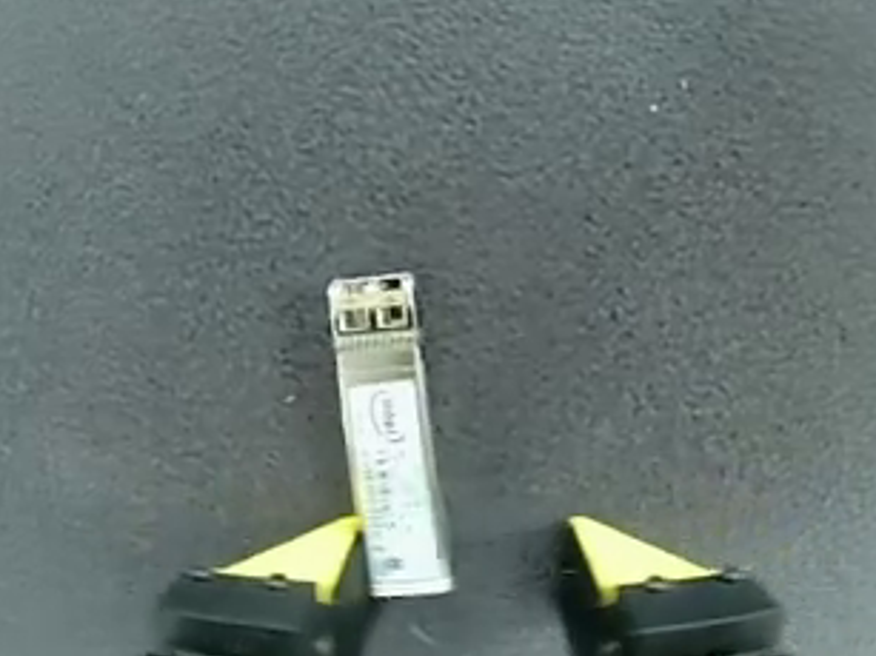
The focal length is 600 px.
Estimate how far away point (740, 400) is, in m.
0.102
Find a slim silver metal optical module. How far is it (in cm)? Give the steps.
Position in the image: (375, 326)
Opposite edges: (345, 442), (430, 431)
Apparent span = √((430 − 345)² + (442 − 431)²) = 86 px
Physical span ≈ 1.4 cm
Distance = focal length × physical span / apparent span = 600 × 1.4 / 86 = 9.8 cm
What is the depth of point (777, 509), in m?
0.101
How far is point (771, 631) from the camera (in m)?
0.066
